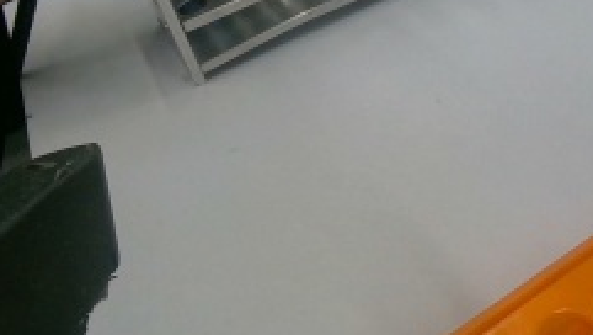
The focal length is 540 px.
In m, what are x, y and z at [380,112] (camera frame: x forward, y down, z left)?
(0.286, -0.030, -0.046)

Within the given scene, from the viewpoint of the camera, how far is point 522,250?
208mm

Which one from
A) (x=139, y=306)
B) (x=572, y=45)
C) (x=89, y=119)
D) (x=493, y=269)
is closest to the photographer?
(x=493, y=269)

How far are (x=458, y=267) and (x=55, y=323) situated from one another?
16.8 cm

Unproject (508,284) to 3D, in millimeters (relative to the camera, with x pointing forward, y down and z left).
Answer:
(199, 45, -81)

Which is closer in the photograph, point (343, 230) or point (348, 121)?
point (343, 230)

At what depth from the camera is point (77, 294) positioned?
0.080 meters

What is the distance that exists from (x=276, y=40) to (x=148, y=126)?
10.1cm

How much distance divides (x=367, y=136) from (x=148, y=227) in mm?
118

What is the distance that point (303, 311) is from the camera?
0.701ft

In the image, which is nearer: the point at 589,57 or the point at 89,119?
the point at 589,57

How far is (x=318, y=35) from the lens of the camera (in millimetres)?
350

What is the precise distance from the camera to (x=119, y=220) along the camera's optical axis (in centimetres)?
27.7

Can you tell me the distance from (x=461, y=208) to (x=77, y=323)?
0.182 m

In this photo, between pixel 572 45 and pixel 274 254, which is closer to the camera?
pixel 274 254

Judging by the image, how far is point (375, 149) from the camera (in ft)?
0.878

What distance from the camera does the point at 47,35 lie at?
44.4cm

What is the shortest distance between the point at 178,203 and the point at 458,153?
0.141 m

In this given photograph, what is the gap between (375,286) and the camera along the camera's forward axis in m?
0.213

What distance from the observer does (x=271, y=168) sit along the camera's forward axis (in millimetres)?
275

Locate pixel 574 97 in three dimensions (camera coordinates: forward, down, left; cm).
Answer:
(25.9, -3.5, -14.1)

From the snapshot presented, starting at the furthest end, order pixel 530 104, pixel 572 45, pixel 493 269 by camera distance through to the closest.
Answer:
pixel 572 45, pixel 530 104, pixel 493 269

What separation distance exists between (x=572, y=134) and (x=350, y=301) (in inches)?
5.22
